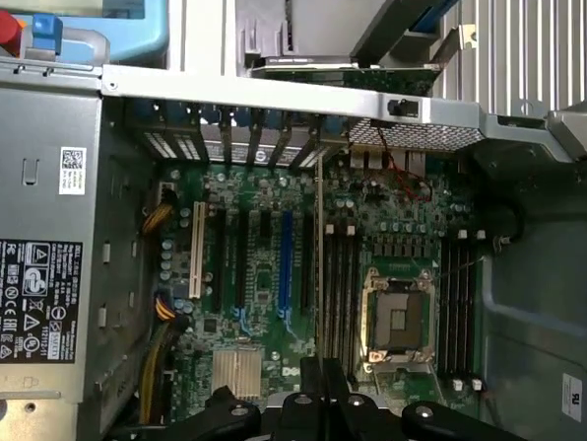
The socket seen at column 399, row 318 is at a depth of 15.1 in.
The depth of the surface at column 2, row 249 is 7.8 in.
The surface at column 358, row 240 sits 14.8 in from the camera.
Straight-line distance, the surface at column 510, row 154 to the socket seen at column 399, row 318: 7.1 in.
